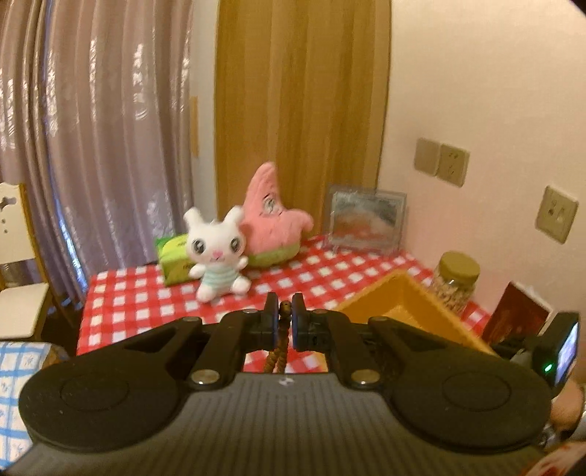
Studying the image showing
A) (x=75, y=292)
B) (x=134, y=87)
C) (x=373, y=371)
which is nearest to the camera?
(x=373, y=371)

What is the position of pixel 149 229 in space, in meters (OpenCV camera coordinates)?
(-0.763, -0.013, 1.402)

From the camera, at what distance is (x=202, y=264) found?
52.9 centimetres

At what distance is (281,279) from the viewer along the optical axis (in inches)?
24.67

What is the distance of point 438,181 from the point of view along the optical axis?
0.605 m

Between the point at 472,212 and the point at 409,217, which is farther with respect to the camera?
the point at 409,217

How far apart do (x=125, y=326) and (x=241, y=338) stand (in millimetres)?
487

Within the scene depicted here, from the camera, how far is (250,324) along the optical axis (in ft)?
0.324

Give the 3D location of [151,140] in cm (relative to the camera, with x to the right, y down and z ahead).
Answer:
(-67.8, -46.3, 120.0)

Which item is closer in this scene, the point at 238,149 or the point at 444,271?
the point at 444,271

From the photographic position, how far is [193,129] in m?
0.869

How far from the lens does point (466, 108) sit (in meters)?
0.475

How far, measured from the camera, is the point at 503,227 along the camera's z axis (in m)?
0.450

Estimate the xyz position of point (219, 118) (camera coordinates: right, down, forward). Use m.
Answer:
(-0.146, -0.251, 0.556)

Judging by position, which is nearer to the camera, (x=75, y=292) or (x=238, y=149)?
(x=238, y=149)

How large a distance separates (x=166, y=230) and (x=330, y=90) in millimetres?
1191

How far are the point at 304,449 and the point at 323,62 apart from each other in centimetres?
72.2

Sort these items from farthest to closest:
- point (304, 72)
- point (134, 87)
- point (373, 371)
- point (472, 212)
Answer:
point (134, 87) → point (304, 72) → point (472, 212) → point (373, 371)

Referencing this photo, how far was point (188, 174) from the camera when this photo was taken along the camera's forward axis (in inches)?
52.85

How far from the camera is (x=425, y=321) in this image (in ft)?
1.356

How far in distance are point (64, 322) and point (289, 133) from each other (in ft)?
5.481

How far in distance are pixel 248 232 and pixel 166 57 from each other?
43.20 inches

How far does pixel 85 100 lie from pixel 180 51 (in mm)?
536
